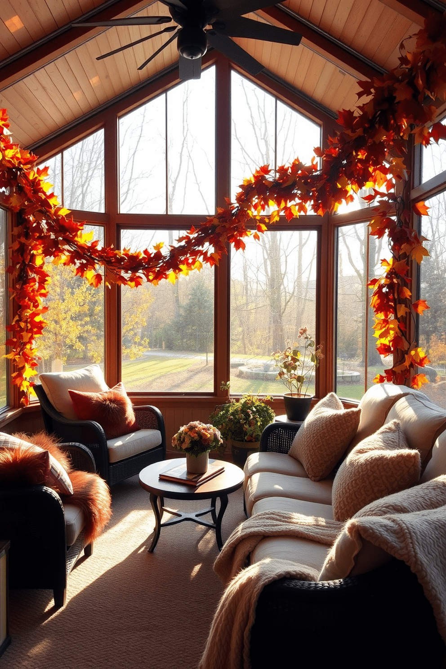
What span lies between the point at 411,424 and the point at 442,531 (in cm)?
111

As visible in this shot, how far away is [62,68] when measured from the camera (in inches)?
164

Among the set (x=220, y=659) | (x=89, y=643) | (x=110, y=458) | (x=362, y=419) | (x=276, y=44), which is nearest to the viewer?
(x=220, y=659)

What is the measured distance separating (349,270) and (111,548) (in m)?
3.22

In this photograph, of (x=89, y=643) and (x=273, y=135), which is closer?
(x=89, y=643)

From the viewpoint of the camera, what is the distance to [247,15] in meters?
4.57

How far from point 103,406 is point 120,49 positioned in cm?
265

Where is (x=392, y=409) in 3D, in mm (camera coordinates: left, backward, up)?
(-947, -2785, -419)

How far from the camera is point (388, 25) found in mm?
3574

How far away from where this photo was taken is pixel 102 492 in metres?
2.92

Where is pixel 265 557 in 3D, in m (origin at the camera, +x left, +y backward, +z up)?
(-0.16, -1.94, -0.87)

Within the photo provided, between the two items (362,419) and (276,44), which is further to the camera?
(276,44)

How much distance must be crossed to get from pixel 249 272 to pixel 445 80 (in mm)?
3218

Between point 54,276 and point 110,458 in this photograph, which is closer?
point 110,458

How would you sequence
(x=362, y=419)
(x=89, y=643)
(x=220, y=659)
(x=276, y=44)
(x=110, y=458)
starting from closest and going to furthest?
(x=220, y=659) < (x=89, y=643) < (x=362, y=419) < (x=110, y=458) < (x=276, y=44)

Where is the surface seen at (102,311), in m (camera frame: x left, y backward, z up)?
(1.24, -5.12, 0.23)

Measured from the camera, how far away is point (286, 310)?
203 inches

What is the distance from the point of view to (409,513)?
4.90ft

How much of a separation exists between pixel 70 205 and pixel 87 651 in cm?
397

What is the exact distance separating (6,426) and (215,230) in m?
2.57

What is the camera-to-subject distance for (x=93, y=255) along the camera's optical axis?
11.0 feet

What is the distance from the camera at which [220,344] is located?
520cm

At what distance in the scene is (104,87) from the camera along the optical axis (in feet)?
15.7
